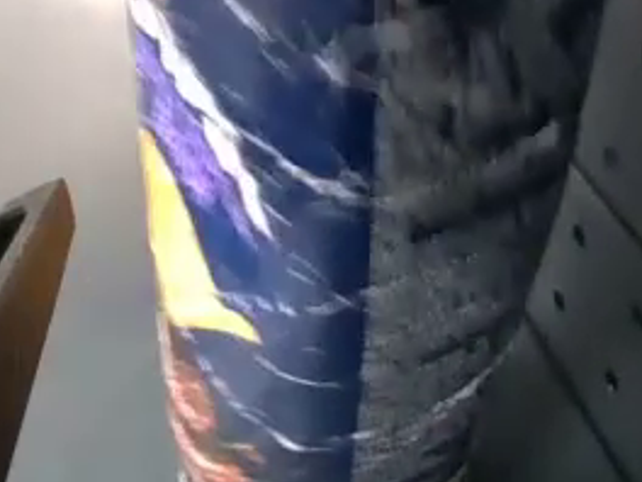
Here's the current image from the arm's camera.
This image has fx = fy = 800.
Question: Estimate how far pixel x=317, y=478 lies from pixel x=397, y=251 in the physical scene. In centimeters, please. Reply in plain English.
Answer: The actual distance between pixel x=397, y=251 and pixel x=317, y=478 is close to 5.3 centimetres.

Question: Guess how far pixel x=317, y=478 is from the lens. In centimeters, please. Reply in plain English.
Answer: From where the picture was taken, pixel x=317, y=478 is about 13.2 centimetres away.

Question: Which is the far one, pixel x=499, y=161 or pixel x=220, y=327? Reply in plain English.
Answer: Out of pixel x=499, y=161 and pixel x=220, y=327, the one further from the camera is pixel x=220, y=327.

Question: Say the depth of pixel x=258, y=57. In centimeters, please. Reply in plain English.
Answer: From the viewpoint of this photo, pixel x=258, y=57 is 7.8 centimetres away.

